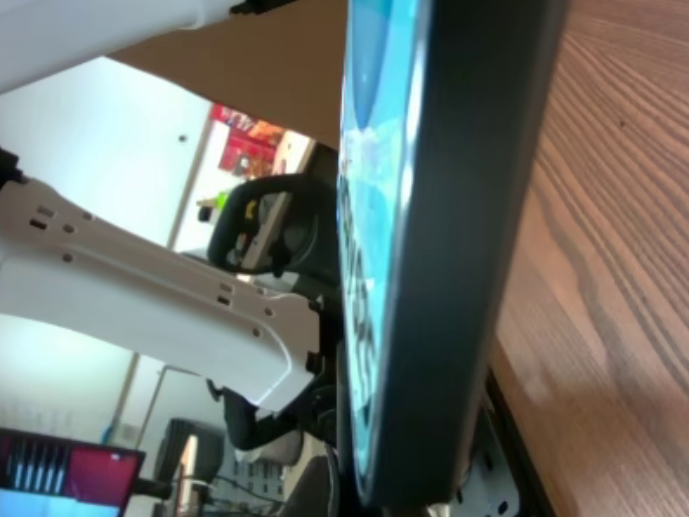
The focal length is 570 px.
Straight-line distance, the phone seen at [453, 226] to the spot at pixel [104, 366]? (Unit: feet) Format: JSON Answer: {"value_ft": 9.6}
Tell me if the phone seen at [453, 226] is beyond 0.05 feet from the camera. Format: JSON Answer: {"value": true}
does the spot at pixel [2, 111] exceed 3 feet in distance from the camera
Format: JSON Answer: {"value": true}
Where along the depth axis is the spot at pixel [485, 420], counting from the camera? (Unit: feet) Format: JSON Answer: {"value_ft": 1.3}
